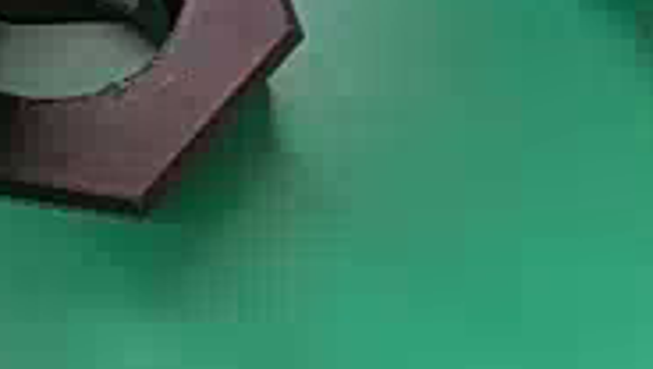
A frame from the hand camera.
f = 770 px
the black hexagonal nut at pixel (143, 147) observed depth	15.5 centimeters
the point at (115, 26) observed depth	20.3 centimeters
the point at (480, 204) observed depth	22.5 centimeters
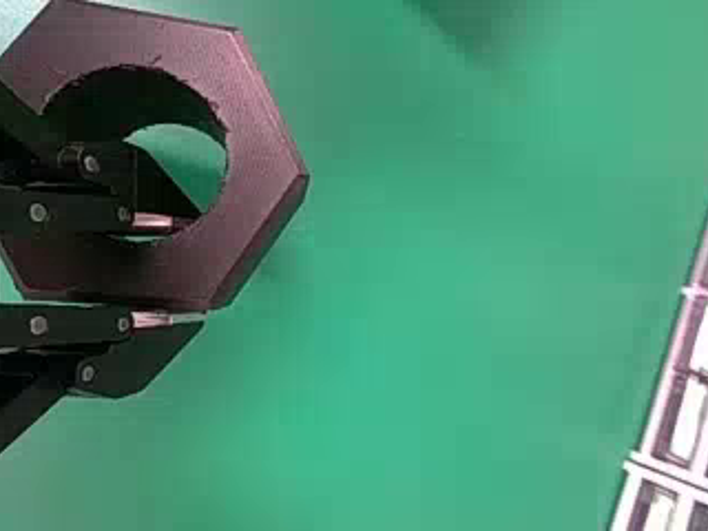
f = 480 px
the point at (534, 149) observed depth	33.3 centimeters
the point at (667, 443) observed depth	37.0 centimeters
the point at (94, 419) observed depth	22.1 centimeters
